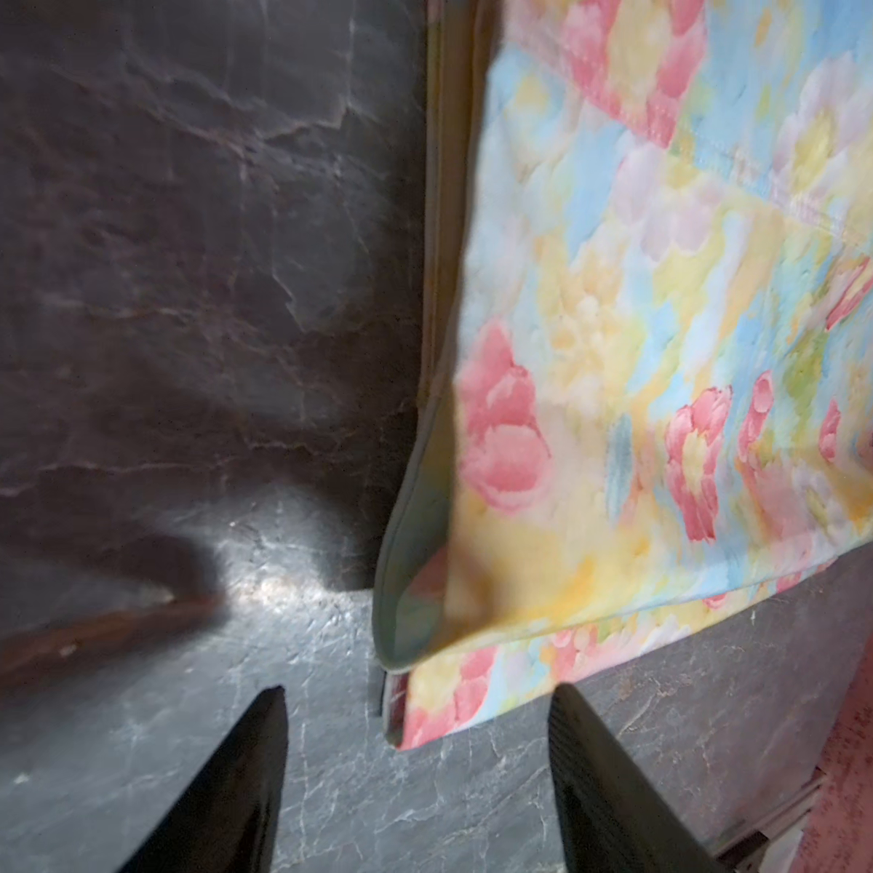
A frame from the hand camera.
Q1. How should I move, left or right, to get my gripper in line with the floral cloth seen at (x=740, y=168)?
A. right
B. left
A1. A

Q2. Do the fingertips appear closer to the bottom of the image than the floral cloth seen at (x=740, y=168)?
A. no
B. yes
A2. B

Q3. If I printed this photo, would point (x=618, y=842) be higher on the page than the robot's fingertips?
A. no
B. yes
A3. A

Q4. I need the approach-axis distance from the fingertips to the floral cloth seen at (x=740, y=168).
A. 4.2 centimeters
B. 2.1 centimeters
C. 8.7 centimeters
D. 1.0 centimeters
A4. C

